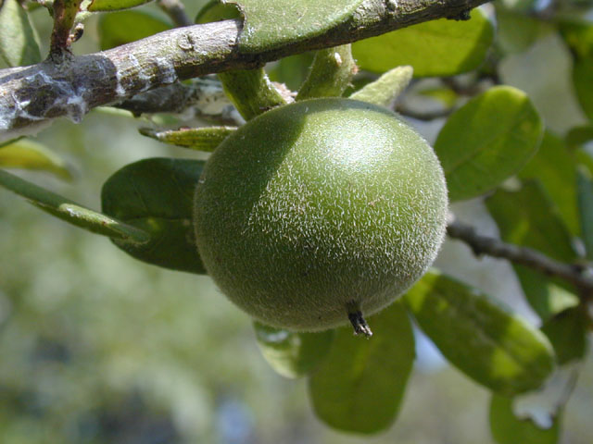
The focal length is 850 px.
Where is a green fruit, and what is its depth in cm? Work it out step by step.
Pixel: (320, 213)
Edge pixels: (201, 253), (442, 172)
Apparent size = sqrt((442 - 201)**2 + (253 - 172)**2) = 254 px
Real size ~ 2.1 cm
Depth = focal length * real size / apparent size = 850 * 2.1 / 254 = 7.0 cm
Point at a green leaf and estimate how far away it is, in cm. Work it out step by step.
Pixel: (480, 335)
Edge pixels: (413, 287), (543, 381)
Apparent size = sqrt((543 - 413)**2 + (381 - 287)**2) = 160 px
Real size ~ 1.8 cm
Depth = focal length * real size / apparent size = 850 * 1.8 / 160 = 9.6 cm
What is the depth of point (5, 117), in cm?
6.3
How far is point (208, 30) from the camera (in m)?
0.07
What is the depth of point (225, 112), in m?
0.09
